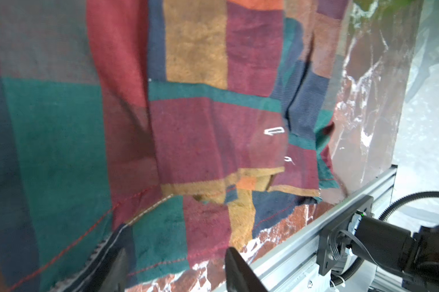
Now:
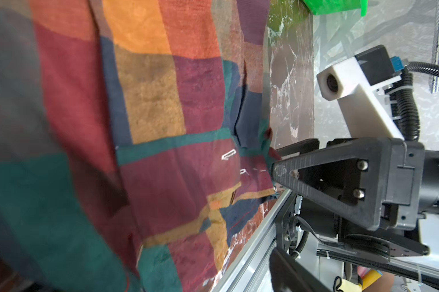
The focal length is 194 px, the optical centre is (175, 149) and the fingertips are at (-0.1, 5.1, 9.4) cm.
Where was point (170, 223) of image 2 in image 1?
[193, 175]
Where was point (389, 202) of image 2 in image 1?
out of view
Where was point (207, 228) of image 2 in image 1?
[231, 205]
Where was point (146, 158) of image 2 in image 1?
[177, 99]
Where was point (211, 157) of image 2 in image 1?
[252, 127]
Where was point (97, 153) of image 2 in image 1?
[130, 84]
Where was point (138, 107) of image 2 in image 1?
[178, 45]
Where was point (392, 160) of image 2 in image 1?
out of view
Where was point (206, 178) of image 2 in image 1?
[242, 150]
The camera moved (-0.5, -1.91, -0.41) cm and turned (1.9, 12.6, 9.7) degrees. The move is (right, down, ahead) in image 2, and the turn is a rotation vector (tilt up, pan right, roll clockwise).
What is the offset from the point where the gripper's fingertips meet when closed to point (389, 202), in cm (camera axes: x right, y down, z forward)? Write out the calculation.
Same point in image 1: out of view, so can't triangulate
Depth ≈ 15.1 cm
Right of the camera ≈ 16.7 cm
Down from the camera ≈ 3.9 cm
From the fingertips = (right, down, depth) - fingertips = (16.7, 3.9, 15.1) - (-0.1, 5.1, 9.4) = (16.8, -1.2, 5.7) cm
Is that point where the fingertips would close? no
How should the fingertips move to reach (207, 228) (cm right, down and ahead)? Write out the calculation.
Same point in image 1: (231, 205)
Lens distortion: small
Corrected for the turn = (231, 205) rotated by (-1.9, -12.6, -9.7) degrees = (196, 203)
Shift in y = 203 - 228 = -25 px
Pixels from centre = 203 - 149 = 54 px
Depth = (focal length * move down - pixels from centre * move ahead) / shift = (194 * (-1.91) - 54 * (-0.41)) / (-25) = (-370.54 - (-22.14)) / (-25) = -348.4 / (-25) = 13.9 cm
Right of the camera ≈ 2.3 cm
Down from the camera ≈ 5.4 cm
From the fingertips = (right, down, depth) - fingertips = (2.3, 5.4, 13.9) - (-0.1, 5.1, 9.4) = (2.4, 0.3, 4.5) cm
Is that point where the fingertips would close? no
